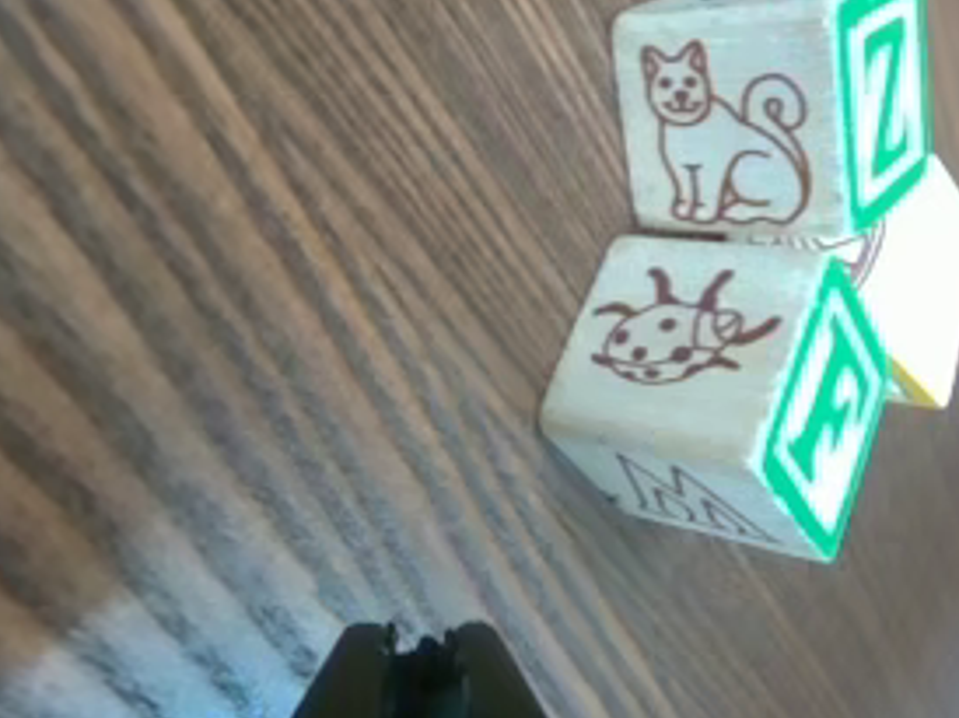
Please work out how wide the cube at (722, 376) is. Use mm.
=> Best guess: 41 millimetres.
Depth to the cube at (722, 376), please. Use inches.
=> Roughly 5.2 inches from the viewpoint.
